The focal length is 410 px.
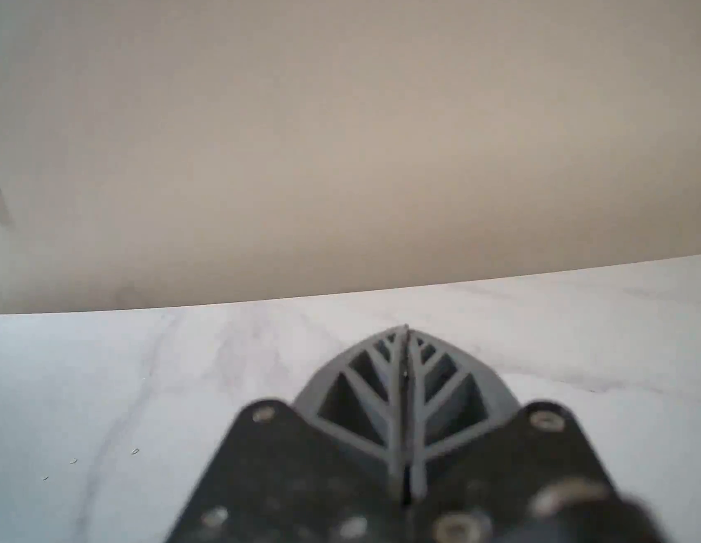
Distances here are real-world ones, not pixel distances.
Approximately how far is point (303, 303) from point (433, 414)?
2.309 feet

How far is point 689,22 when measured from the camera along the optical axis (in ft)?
1.964

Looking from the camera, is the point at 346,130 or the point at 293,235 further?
the point at 293,235

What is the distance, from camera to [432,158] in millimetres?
821

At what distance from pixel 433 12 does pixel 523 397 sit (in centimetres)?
74.1

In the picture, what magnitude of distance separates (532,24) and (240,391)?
82.1 cm

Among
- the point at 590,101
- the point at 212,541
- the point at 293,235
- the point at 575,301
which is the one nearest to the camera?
the point at 212,541

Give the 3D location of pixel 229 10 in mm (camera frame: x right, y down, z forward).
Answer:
(-286, -576, 835)

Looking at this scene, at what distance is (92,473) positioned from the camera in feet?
1.226

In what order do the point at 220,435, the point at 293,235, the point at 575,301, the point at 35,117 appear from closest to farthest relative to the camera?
the point at 220,435, the point at 575,301, the point at 293,235, the point at 35,117

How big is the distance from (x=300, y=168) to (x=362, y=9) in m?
0.365

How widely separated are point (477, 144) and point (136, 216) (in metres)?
0.865

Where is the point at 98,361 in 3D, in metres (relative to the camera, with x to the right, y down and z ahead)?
(-0.409, 0.150, 0.660)

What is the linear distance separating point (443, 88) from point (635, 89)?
398 mm

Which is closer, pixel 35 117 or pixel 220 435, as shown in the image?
pixel 220 435

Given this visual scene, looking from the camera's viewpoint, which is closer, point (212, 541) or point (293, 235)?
point (212, 541)

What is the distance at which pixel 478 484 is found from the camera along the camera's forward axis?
6.2cm

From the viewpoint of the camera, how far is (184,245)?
3.396 ft

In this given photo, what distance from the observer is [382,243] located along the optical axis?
0.905 meters

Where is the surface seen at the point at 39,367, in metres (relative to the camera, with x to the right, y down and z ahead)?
(-0.528, 0.170, 0.663)

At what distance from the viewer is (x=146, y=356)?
0.654m

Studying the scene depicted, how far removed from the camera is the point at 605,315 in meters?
0.479

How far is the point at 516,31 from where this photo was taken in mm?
700
